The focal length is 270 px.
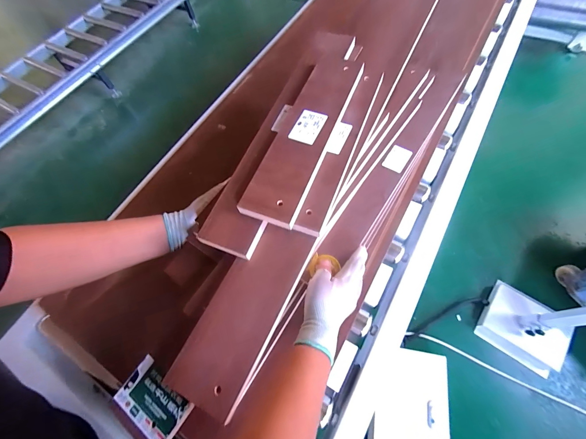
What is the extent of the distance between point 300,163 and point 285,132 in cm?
6.5

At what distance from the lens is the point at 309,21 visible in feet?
2.82

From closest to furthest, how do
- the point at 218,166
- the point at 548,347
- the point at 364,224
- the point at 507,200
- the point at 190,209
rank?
the point at 190,209 < the point at 364,224 < the point at 218,166 < the point at 548,347 < the point at 507,200

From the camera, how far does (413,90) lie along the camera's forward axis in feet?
1.72

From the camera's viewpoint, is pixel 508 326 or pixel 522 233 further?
pixel 522 233

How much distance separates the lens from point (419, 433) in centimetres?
100.0

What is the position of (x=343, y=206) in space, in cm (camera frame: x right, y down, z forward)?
(9.8, -2.4, 52.4)

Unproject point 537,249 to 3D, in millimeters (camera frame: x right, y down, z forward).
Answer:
(1355, 168, 1497)

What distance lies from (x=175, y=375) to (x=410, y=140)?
57.4cm

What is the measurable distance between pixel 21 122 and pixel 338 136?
2498 mm

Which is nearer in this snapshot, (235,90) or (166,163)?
(166,163)

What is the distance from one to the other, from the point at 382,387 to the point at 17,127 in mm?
2641

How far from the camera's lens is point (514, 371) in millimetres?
1162

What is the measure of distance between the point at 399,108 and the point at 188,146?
523mm

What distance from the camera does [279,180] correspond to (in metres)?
0.38

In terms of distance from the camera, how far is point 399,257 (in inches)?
22.44

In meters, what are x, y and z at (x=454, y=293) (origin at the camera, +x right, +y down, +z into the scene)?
(0.792, 0.363, 1.322)

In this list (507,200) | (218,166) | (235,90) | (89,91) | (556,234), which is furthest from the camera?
(89,91)

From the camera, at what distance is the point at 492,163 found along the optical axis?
190.1 centimetres

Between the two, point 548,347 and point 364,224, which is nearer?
point 364,224

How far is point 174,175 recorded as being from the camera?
0.68 m

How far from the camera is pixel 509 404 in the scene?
1150 millimetres

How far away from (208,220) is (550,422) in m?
1.64
